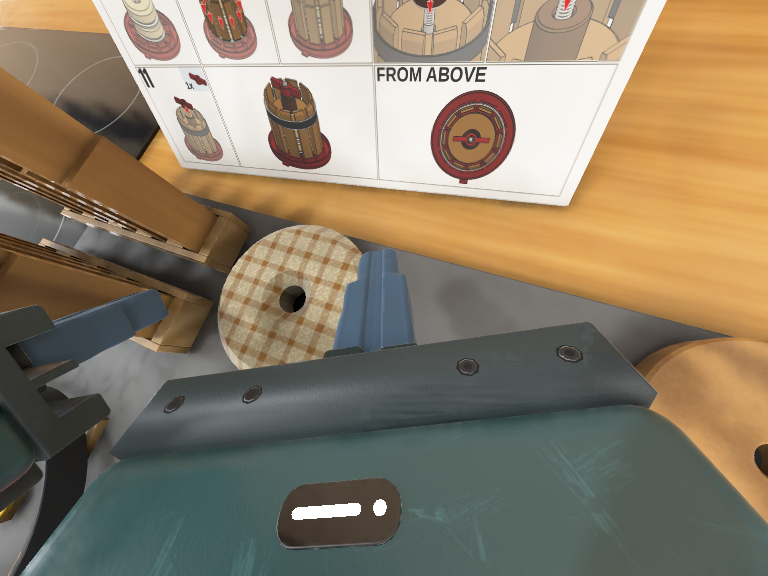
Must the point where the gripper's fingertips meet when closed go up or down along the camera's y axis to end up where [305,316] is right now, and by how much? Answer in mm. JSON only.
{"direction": "down", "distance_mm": 33}

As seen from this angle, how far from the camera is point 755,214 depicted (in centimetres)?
20.9

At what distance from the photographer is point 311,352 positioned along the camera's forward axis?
18.4cm

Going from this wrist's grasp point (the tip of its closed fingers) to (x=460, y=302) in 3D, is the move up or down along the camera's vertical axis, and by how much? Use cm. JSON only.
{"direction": "down", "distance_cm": 2.4}

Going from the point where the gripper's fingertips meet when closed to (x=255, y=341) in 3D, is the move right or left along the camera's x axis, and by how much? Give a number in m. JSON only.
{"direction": "left", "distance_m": 0.091}

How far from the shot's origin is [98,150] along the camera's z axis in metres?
0.161

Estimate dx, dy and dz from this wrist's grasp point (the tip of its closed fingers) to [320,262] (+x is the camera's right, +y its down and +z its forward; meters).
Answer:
(-0.046, -0.007, 0.050)

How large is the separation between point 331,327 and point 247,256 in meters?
0.094

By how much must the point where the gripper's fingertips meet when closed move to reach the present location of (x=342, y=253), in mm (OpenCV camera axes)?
(-29, -13, 49)

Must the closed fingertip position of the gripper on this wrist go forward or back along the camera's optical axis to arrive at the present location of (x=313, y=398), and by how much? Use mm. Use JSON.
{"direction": "back", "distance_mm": 93}

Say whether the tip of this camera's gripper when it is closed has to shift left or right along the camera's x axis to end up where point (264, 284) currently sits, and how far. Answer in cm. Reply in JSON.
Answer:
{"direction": "left", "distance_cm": 9.0}

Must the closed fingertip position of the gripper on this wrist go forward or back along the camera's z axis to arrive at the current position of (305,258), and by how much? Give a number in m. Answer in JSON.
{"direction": "forward", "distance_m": 0.054}

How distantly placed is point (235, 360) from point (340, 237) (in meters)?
0.120

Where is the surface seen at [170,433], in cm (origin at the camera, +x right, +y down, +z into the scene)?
(-4.7, 3.2, 6.0)

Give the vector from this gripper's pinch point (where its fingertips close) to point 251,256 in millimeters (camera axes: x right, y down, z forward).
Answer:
(-104, -13, 62)

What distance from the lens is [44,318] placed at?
0.295 ft

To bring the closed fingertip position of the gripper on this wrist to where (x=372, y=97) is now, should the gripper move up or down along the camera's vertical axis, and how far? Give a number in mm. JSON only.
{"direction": "up", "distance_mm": 142}

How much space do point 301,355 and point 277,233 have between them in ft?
0.328

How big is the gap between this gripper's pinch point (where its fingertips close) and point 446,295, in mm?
88

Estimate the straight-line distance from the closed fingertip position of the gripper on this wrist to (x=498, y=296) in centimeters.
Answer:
11.2
